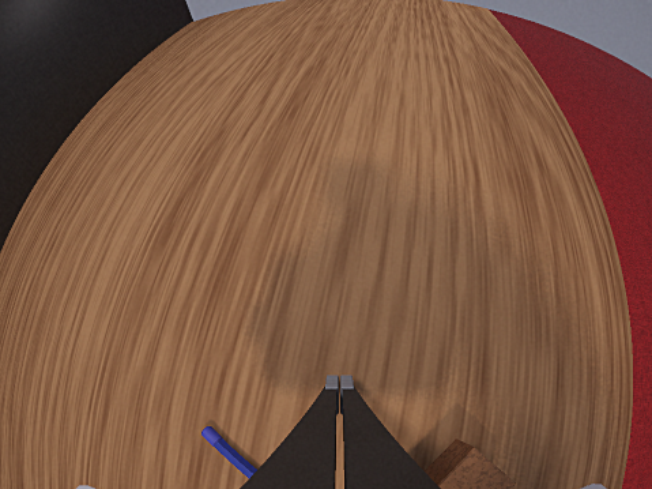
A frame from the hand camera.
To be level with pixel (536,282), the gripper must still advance 1.8 centimeters.
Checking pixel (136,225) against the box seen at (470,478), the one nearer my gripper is the box.
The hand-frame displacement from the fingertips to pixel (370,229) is 2.1 centimeters to the right, 8.8 centimeters up and 4.6 centimeters forward.
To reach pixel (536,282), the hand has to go right.
